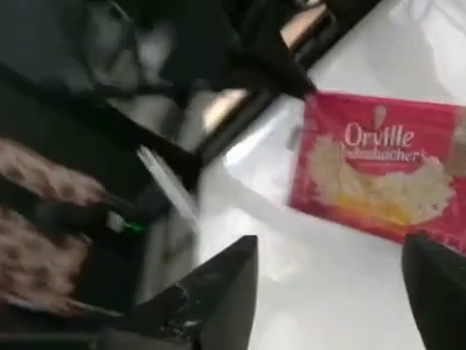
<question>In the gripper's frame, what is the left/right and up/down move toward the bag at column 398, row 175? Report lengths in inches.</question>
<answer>Go 2.5 in right and 1.4 in down.</answer>
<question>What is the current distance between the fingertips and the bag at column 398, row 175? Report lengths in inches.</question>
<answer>The fingertips are 7.1 in from the bag.</answer>
